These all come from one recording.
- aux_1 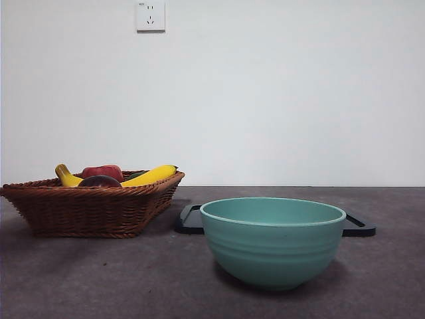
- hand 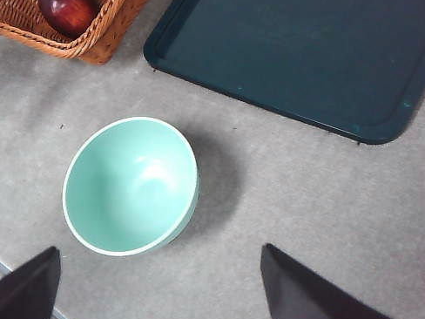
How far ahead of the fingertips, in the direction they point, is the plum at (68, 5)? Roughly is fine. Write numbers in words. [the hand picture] three hundred sixty-two millimetres
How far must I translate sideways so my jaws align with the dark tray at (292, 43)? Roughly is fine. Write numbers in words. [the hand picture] right one hundred twenty-six millimetres
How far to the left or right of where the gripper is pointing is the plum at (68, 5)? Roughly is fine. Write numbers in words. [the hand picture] left one hundred one millimetres
